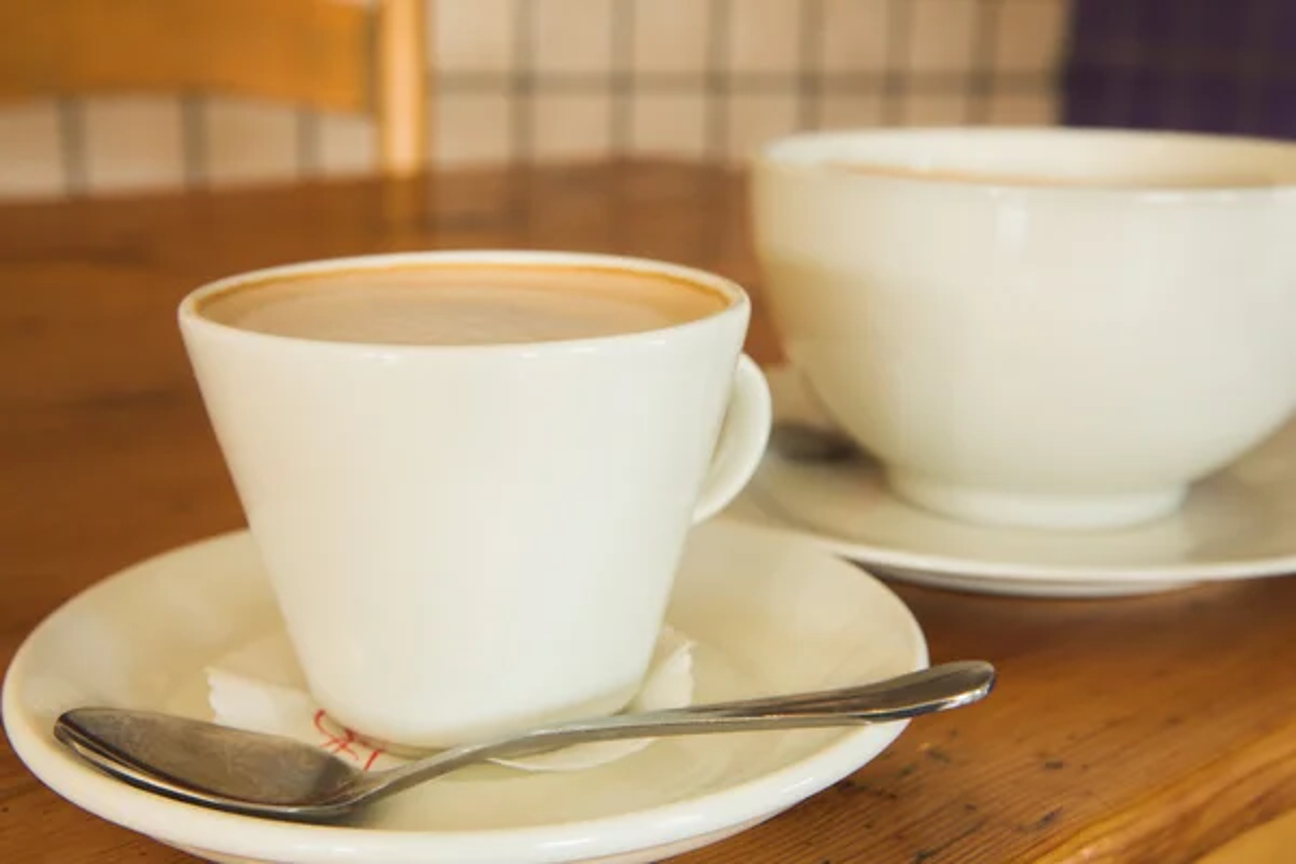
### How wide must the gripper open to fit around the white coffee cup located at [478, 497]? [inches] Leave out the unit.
3.0

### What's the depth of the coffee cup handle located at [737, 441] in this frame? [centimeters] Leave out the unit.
38.7

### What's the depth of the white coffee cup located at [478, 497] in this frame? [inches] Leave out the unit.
13.2

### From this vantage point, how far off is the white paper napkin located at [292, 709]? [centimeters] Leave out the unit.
36.7

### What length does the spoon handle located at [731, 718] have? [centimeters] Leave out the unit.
9.4

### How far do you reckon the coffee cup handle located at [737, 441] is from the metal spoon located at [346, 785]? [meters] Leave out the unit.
0.094

